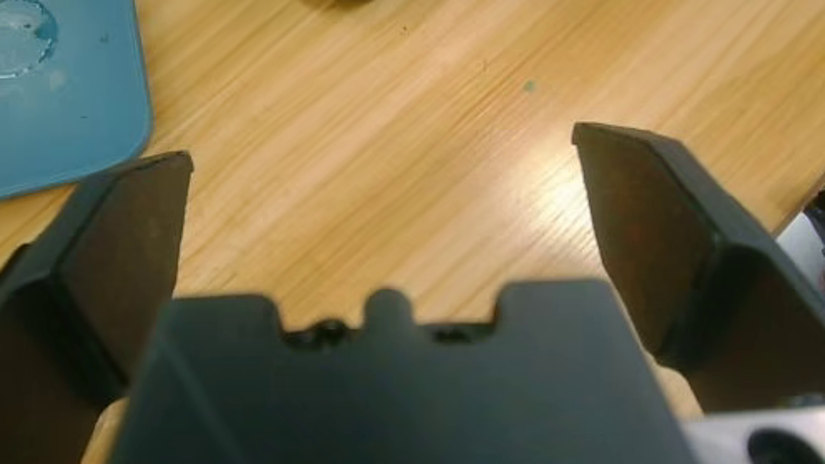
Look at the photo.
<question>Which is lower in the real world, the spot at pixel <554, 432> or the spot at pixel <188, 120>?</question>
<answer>The spot at pixel <188, 120> is lower.</answer>
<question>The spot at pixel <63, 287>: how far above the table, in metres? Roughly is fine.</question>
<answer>It's 0.24 meters up.</answer>
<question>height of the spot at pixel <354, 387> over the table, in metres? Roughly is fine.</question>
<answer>It's 0.26 meters up.</answer>
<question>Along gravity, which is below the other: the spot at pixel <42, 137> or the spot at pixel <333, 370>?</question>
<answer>The spot at pixel <42, 137> is lower.</answer>
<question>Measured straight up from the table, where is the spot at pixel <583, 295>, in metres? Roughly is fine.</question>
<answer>Its height is 0.25 meters.</answer>
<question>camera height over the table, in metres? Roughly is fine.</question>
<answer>It's 0.31 meters up.</answer>
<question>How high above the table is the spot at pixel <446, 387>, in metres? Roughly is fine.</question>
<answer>Its height is 0.26 meters.</answer>
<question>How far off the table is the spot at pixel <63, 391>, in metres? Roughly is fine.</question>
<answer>Its height is 0.23 meters.</answer>
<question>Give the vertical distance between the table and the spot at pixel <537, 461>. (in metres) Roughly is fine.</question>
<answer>It's 0.26 meters up.</answer>
